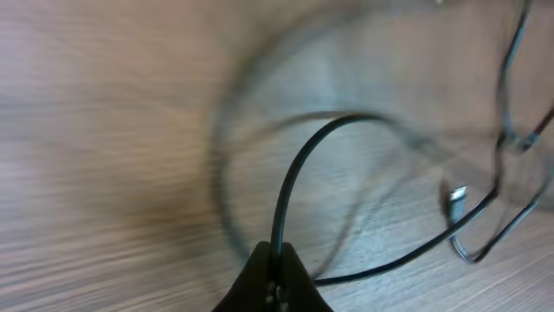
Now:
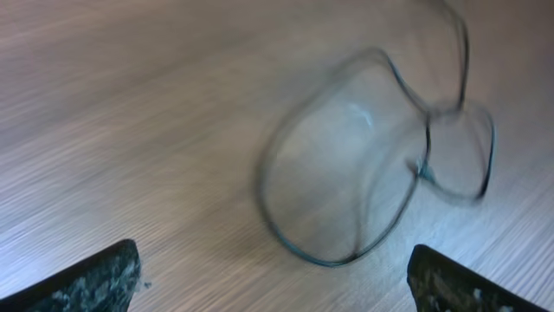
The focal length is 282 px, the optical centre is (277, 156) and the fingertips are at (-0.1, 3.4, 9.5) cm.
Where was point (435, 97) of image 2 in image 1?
[519, 119]
